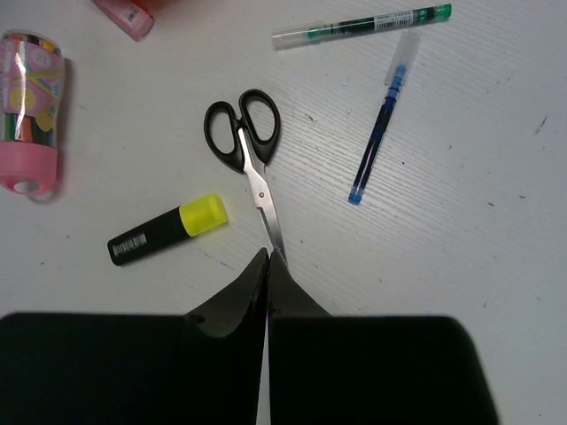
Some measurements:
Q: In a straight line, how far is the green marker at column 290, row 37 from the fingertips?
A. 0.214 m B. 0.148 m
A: A.
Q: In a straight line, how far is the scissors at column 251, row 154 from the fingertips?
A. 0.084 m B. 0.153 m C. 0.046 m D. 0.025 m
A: B.
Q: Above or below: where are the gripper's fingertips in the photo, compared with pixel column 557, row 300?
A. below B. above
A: B.
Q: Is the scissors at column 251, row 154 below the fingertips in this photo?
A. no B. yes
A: A.
